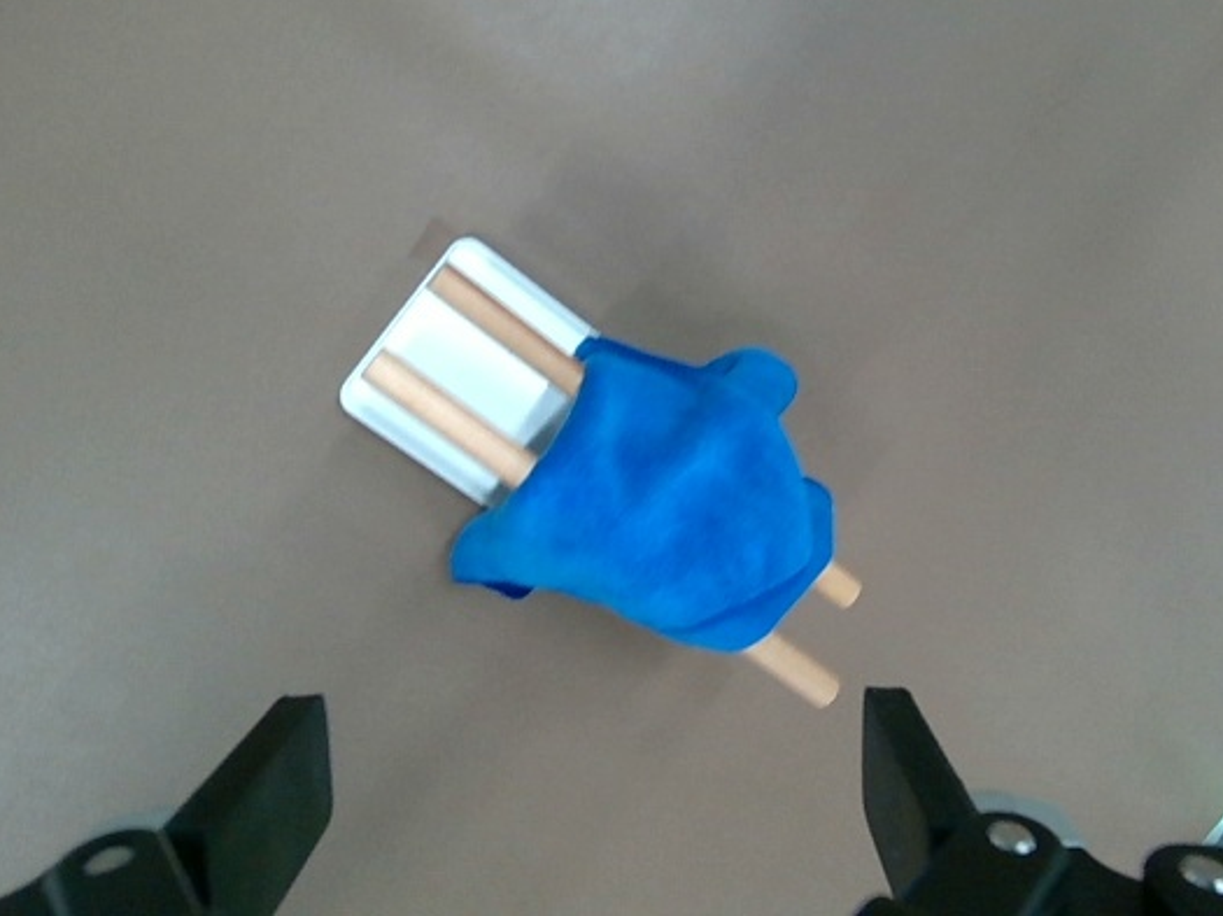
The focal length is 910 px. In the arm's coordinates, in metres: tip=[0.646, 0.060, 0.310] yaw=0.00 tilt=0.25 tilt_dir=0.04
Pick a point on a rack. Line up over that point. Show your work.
Rack: pixel (429, 402)
Where the gripper would land: (512, 497)
Offset right in the picture: about -0.029 m
Offset up in the picture: about 0.038 m
Picture right, in the arm's axes = (cos(yaw), sin(yaw)) = (cos(0.00), sin(0.00)) = (1.000, 0.000)
Picture up, in the arm's axes = (-sin(yaw), cos(yaw)) = (0.000, 1.000)
Move = offset right * picture right + offset up * picture up = -0.029 * (1.000, 0.000) + 0.038 * (0.000, 1.000) = (-0.029, 0.038) m
Goal = tip + move = (0.646, 0.060) + (-0.029, 0.038) = (0.617, 0.098) m
Length of the move = sqrt((-0.029)^2 + 0.038^2) = 0.048 m
Lined up to begin with (within 0.02 m)? 0.048 >= 0.02, so no
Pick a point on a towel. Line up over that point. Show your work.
Towel: pixel (662, 518)
Where the gripper would land: (512, 497)
Offset right in the picture: about 0.057 m
Offset up in the picture: about -0.011 m
Picture right, in the arm's axes = (cos(yaw), sin(yaw)) = (cos(0.00), sin(0.00)) = (1.000, 0.000)
Picture up, in the arm's axes = (-sin(yaw), cos(yaw)) = (0.000, 1.000)
Move = offset right * picture right + offset up * picture up = 0.057 * (1.000, 0.000) + (-0.011) * (0.000, 1.000) = (0.057, -0.011) m
Goal = tip + move = (0.646, 0.060) + (0.057, -0.011) = (0.703, 0.049) m
Length of the move = sqrt(0.057^2 + (-0.011)^2) = 0.058 m
Lined up to begin with (within 0.02 m)? 0.058 >= 0.02, so no
